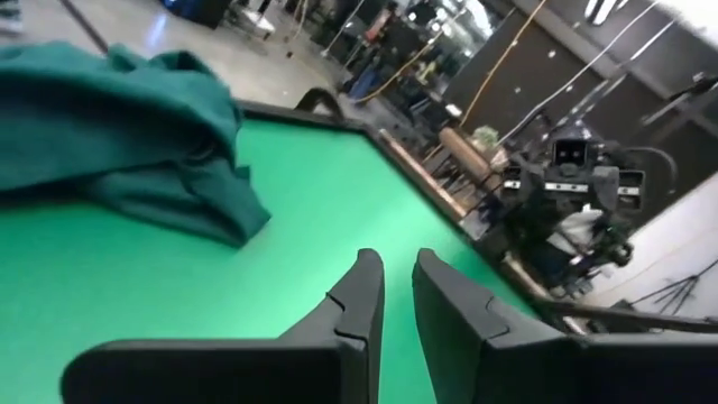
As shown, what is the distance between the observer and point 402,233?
0.490m

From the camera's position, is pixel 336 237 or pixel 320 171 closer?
pixel 336 237

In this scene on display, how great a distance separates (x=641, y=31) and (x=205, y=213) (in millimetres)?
4176

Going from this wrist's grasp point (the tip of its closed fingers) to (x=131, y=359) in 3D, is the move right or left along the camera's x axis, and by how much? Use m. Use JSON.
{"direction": "left", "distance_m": 0.033}

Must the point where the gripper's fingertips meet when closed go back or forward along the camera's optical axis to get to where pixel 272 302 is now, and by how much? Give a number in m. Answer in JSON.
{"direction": "forward", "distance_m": 0.154}

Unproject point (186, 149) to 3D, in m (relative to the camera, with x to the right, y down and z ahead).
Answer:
(-0.133, -0.042, 0.275)

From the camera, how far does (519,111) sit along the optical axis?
3632 mm

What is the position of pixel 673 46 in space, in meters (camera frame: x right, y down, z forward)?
(2.690, -1.374, 3.106)

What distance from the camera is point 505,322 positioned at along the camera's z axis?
6.3 cm

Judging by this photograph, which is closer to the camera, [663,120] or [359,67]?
[663,120]

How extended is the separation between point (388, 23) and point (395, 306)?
4.096 m

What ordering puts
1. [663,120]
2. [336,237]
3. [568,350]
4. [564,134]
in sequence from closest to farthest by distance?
1. [568,350]
2. [336,237]
3. [564,134]
4. [663,120]

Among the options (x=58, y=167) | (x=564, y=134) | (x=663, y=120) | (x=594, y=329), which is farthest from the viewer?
(x=663, y=120)

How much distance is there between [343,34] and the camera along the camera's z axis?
160.75 inches

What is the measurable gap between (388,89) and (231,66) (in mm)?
1813

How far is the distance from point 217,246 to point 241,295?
0.145ft

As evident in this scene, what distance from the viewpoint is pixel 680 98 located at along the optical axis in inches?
122.86

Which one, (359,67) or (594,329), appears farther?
(359,67)

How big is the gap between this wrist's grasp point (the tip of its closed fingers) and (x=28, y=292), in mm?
184

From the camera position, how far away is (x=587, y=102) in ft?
11.101

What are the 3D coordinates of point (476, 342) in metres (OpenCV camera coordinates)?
(0.019, 0.023, 0.060)

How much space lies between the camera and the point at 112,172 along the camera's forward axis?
9.31 inches

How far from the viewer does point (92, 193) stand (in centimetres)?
23.2

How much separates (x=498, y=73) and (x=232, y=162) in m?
3.881

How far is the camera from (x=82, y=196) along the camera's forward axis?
0.228 metres

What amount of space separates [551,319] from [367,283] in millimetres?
731

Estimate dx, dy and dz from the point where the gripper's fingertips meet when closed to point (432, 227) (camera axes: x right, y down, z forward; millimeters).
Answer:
(101, 15, 469)
